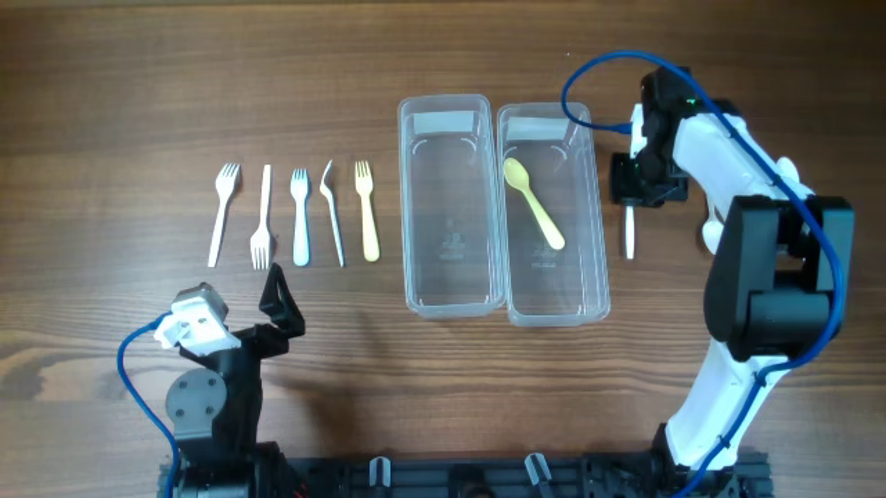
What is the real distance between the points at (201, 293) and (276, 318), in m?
0.119
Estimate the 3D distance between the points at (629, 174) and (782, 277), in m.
0.360
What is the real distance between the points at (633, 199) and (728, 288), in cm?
35.0
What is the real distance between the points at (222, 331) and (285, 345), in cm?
7.1
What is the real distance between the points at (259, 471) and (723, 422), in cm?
45.7
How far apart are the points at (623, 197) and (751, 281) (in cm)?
36.1
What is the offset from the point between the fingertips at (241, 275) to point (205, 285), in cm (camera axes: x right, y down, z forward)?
-4.5, 1.2, 0.4
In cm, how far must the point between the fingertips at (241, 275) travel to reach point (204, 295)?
5.0
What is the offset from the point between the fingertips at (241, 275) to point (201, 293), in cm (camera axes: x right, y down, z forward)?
-4.5, 2.1, -0.7
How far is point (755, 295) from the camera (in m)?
0.514
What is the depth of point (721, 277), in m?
0.538
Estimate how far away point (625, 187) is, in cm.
85.8
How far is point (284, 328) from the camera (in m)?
0.715
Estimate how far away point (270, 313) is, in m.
0.693
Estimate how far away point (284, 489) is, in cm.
70.9
